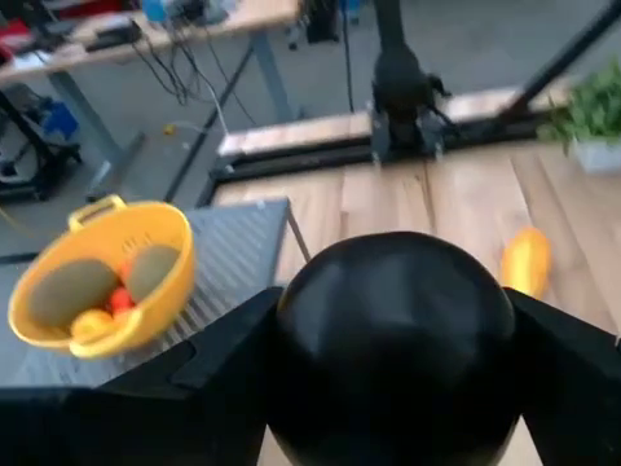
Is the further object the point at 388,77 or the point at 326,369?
the point at 388,77

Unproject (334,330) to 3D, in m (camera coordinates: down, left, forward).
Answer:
(0.017, -0.004, 0.072)

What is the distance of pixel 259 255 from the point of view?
1.388 feet

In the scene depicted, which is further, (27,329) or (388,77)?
(388,77)

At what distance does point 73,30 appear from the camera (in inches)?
92.43

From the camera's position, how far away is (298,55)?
3.433 m

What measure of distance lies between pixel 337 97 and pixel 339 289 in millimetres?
2842

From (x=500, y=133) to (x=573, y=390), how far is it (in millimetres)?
693

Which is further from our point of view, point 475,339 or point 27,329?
point 27,329

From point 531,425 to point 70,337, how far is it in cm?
36.2

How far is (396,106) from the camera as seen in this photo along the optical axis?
668 millimetres

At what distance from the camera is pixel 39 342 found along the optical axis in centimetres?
31.6

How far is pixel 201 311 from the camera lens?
0.390m

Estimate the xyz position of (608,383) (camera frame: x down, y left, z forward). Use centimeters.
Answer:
(2.3, -4.6, 5.9)

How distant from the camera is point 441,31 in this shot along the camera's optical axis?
3123mm

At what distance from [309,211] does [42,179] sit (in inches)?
105.71

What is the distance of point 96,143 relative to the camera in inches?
109.14

